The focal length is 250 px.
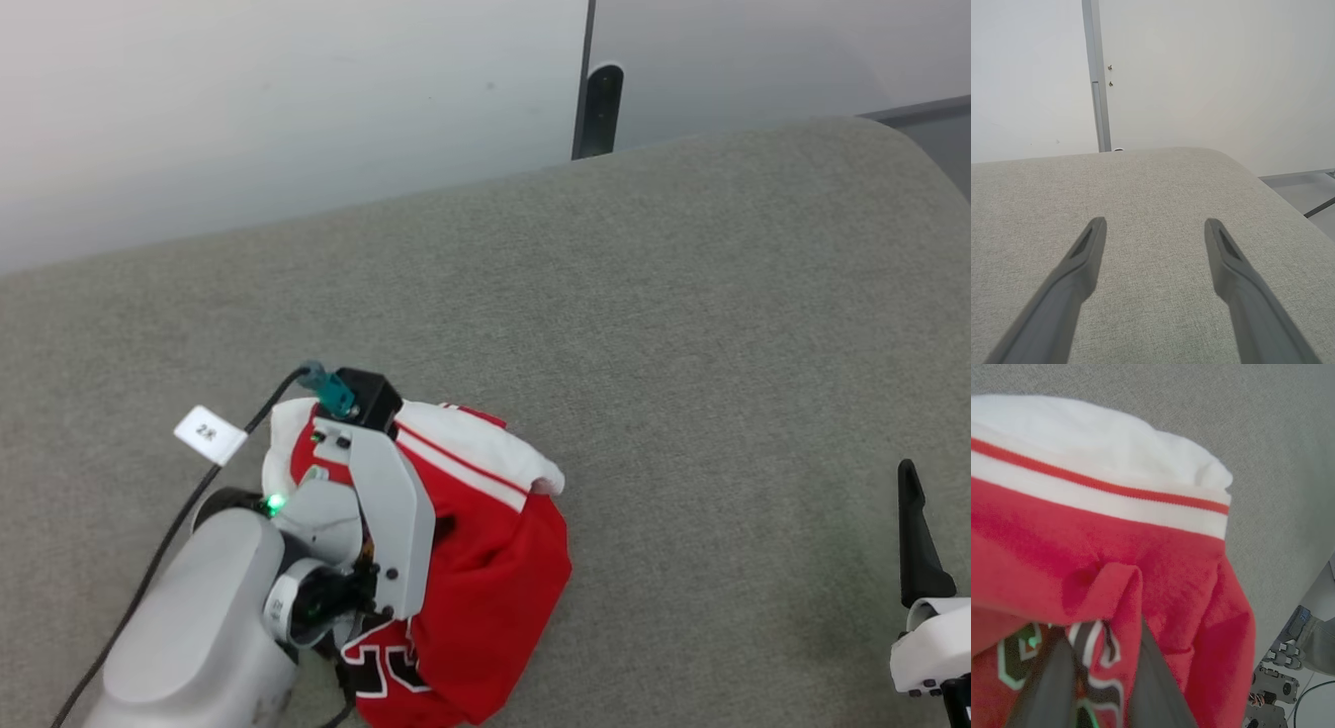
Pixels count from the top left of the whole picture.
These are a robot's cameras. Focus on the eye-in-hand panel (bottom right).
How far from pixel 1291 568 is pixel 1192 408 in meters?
0.16

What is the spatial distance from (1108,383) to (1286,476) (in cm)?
17.8

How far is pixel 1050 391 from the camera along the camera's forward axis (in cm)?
13.2

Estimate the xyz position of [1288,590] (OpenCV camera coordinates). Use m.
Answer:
(0.116, 0.039, 0.242)

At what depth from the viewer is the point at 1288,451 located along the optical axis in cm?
24.9

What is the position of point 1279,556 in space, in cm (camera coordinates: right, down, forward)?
(10.6, 0.8, 23.4)

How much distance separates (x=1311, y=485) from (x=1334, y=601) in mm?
860

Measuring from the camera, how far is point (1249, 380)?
0.23 meters

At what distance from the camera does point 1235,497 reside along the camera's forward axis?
0.20 metres

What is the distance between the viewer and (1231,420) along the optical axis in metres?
0.21

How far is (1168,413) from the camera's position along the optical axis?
0.17 meters

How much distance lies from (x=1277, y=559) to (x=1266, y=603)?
3.8 centimetres

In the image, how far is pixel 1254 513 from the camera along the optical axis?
21.7 cm

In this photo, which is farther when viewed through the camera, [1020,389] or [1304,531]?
[1304,531]

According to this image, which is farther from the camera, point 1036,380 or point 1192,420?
point 1192,420

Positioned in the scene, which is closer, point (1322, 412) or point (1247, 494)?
point (1247, 494)

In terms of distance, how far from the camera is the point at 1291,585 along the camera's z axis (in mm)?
244
